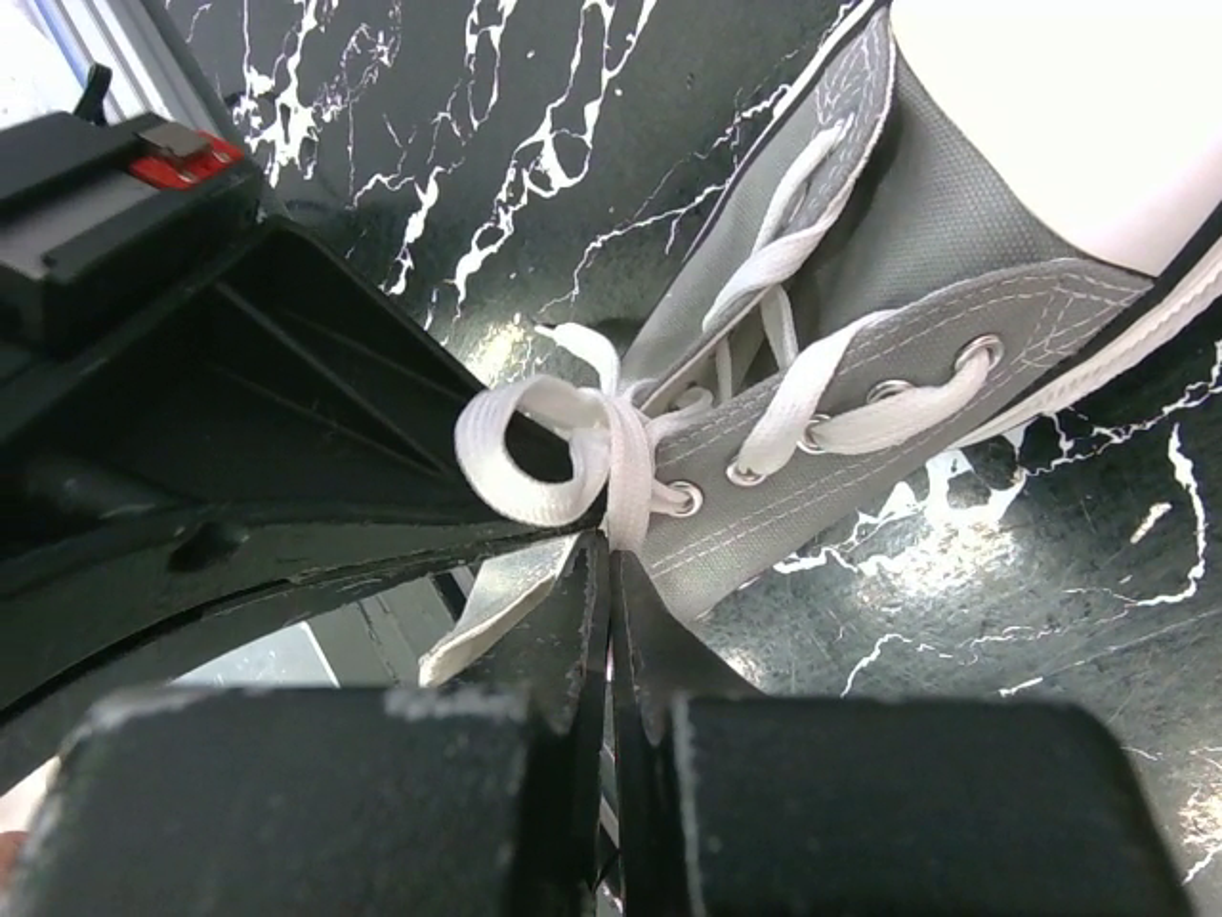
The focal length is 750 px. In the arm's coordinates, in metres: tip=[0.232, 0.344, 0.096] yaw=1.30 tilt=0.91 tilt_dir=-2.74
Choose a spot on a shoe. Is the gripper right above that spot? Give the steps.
Shoe: at (969, 224)
Where the gripper would land: (669, 539)
Offset right in the picture ≈ 0.053 m
Offset up in the picture ≈ 0.063 m
Picture right, in the arm's axes = (cos(yaw), sin(yaw)) = (cos(1.30), sin(1.30)) = (0.267, 0.964)
Picture up, in the arm's axes = (-sin(yaw), cos(yaw)) = (-0.964, 0.267)
Move = offset right × picture right + offset up × picture up = 0.053 × (0.267, 0.964) + 0.063 × (-0.964, 0.267) = (-0.047, 0.068) m
New position = tip + move = (0.232, 0.344) + (-0.047, 0.068) = (0.185, 0.412) m
Length of the move = √((-0.047)² + 0.068²) = 0.083 m
Lined up (within 0.02 m)? 0.083 ≥ 0.02, so no
